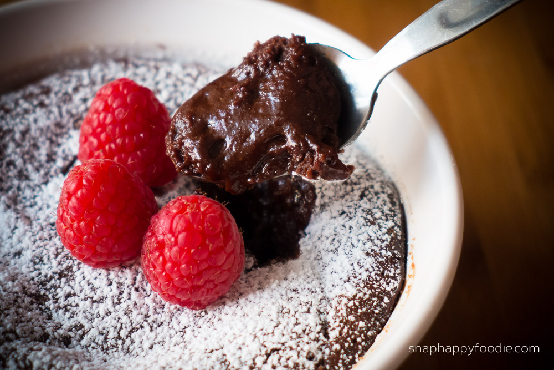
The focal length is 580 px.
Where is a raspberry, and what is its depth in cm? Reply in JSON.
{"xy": [192, 252], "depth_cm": 11.5}
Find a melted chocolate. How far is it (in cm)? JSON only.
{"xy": [262, 120], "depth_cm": 12.2}
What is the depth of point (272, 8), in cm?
15.9
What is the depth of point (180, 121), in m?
0.126
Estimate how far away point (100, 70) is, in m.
0.164
